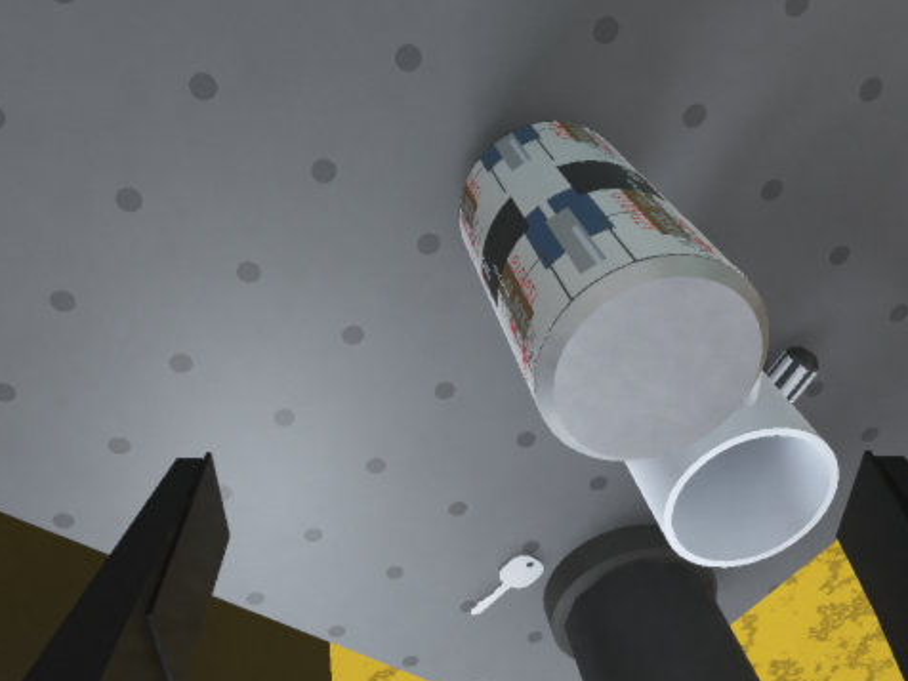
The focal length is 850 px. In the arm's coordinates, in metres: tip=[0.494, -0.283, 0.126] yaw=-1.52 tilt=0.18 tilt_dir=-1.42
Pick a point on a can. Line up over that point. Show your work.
Can: at (609, 296)
Spot straight below the gripper: (383, 103)
Gap right in the picture ≈ 0.042 m
Gap up in the picture ≈ -0.017 m
Picture right, in the arm's axes = (cos(yaw), sin(yaw)) = (cos(-1.52), sin(-1.52)) = (0.051, -0.999)
Picture up, in the arm's axes = (-sin(yaw), cos(yaw)) = (0.999, 0.051)
Move = gap right * picture right + gap up * picture up = 0.042 * (0.051, -0.999) + (-0.017) * (0.999, 0.051) = (-0.015, -0.043) m
Target = tip + move = (0.494, -0.283) + (-0.015, -0.043) = (0.479, -0.326) m
Length of the move = sqrt((-0.015)^2 + (-0.043)^2) = 0.046 m
Lined up before the move (within 0.02 m)? 0.046 >= 0.02, so no
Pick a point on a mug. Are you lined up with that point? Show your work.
Mug: at (742, 483)
Spot straight below the gripper: (383, 103)
Gap right in the picture ≈ 0.132 m
Gap up in the picture ≈ -0.147 m
Picture right, in the arm's axes = (cos(yaw), sin(yaw)) = (cos(-1.52), sin(-1.52)) = (0.051, -0.999)
Picture up, in the arm's axes = (-sin(yaw), cos(yaw)) = (0.999, 0.051)
Move = gap right * picture right + gap up * picture up = 0.132 * (0.051, -0.999) + (-0.147) * (0.999, 0.051) = (-0.140, -0.139) m
Target = tip + move = (0.494, -0.283) + (-0.140, -0.139) = (0.354, -0.422) m
Length of the move = sqrt((-0.140)^2 + (-0.139)^2) = 0.197 m
Lined up (within 0.02 m)? 0.197 >= 0.02, so no
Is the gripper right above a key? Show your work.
Key: at (512, 577)
Spot straight below the gripper: (383, 103)
Gap right in the picture ≈ 0.051 m
Gap up in the picture ≈ -0.243 m
Picture right, in the arm's axes = (cos(yaw), sin(yaw)) = (cos(-1.52), sin(-1.52)) = (0.051, -0.999)
Picture up, in the arm's axes = (-sin(yaw), cos(yaw)) = (0.999, 0.051)
Move = gap right * picture right + gap up * picture up = 0.051 * (0.051, -0.999) + (-0.243) * (0.999, 0.051) = (-0.240, -0.063) m
Target = tip + move = (0.494, -0.283) + (-0.240, -0.063) = (0.254, -0.346) m
Length of the move = sqrt((-0.240)^2 + (-0.063)^2) = 0.248 m
Lined up (within 0.02 m)? 0.248 >= 0.02, so no
